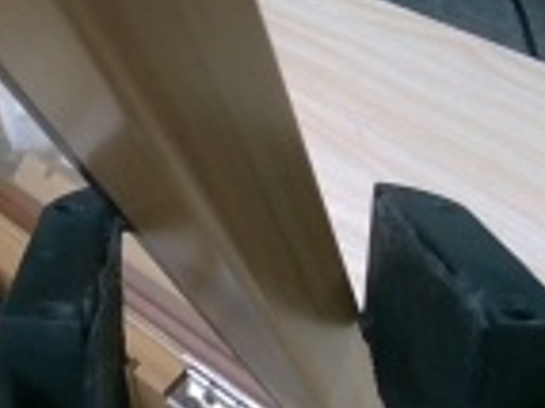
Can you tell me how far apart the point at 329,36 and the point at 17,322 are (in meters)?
0.407

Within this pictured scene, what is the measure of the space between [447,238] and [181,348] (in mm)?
169

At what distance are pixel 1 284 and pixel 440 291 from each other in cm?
21.9

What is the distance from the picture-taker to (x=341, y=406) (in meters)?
0.135

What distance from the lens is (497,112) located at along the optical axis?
1.375 ft

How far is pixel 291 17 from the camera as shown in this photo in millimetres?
471

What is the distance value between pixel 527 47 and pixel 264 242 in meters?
1.415

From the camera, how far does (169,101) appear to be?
0.060 m

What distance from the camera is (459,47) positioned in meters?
0.453

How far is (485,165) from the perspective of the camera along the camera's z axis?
0.397 metres

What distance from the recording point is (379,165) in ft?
1.302

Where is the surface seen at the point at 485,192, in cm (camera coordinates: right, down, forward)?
(9.4, -0.5, 38.6)

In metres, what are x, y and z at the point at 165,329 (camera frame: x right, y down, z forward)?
(-0.033, 0.038, 0.250)

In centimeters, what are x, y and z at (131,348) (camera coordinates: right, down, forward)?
(-4.3, 4.4, 24.7)

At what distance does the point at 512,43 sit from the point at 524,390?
1.419 m

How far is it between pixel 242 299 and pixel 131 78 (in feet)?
0.122

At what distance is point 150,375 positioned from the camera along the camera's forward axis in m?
0.242

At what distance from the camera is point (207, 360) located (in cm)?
24.4
